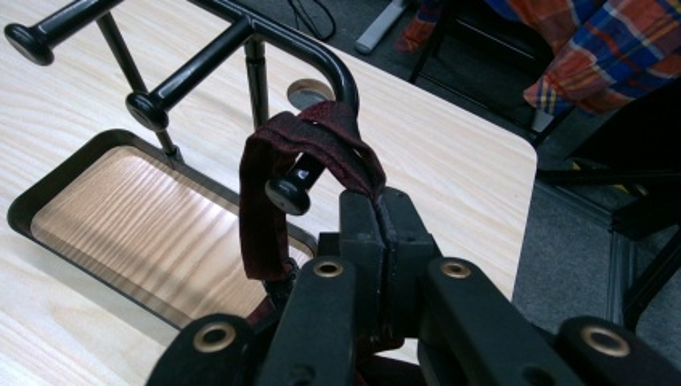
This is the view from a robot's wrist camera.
**Question:** What is the Euclidean distance between pixel (450, 275) and pixel (633, 312), in cm? A rough figure will do.
**Answer:** 129

**Question:** What depth does the camera see pixel (489, 20) at, in cm? A rough figure will do.
**Answer:** 89

**Question:** Which has the larger depth value, pixel (309, 298) or the rack @ (241, 37)?
**Answer:** rack @ (241, 37)

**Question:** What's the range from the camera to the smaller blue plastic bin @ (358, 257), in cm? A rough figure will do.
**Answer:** smaller blue plastic bin not visible

